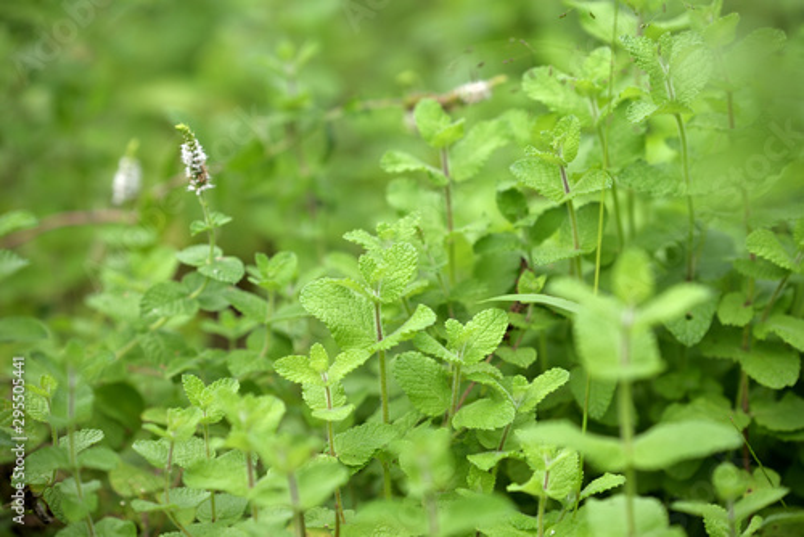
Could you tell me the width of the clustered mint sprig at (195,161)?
10 mm.
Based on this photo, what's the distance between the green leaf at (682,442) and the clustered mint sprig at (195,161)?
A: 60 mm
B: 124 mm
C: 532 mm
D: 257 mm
D
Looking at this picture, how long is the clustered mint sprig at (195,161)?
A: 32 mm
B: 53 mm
A
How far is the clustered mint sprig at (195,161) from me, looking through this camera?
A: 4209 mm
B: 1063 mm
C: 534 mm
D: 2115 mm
C
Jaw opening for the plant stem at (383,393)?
3 mm.
